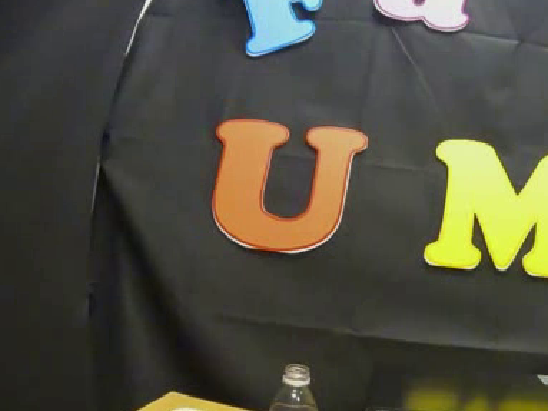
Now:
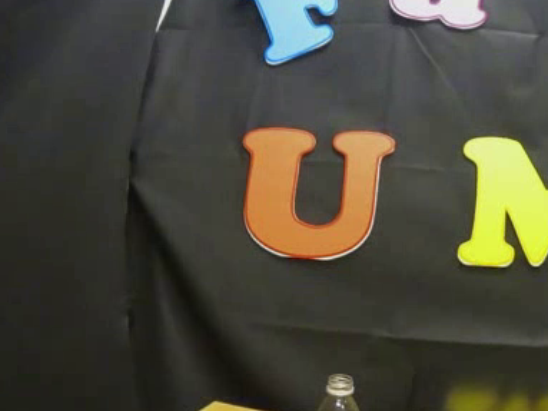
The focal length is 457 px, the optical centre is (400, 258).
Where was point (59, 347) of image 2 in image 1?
[19, 328]
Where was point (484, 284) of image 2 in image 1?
[448, 285]
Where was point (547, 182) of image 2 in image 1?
[517, 187]
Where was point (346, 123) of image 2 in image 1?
[321, 119]
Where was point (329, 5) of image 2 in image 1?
[314, 0]
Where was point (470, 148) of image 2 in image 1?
[442, 149]
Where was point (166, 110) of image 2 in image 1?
[143, 96]
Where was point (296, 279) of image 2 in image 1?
[260, 271]
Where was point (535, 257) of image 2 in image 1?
[501, 261]
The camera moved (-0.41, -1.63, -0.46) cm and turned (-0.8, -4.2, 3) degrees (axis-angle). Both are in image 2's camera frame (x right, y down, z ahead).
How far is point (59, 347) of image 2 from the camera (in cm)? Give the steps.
In image 1: (19, 328)
Lens distortion: too large to triangulate
Depth by eye ≈ 67.3 cm
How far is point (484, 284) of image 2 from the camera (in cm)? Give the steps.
In image 1: (448, 285)
Lens distortion: small
Without the rotation = (448, 285) rotated by (0.8, 4.2, -3) degrees = (483, 275)
Parallax in y = 275 − 284 = -9 px, too small to triangulate
Depth by eye ≈ 84.8 cm
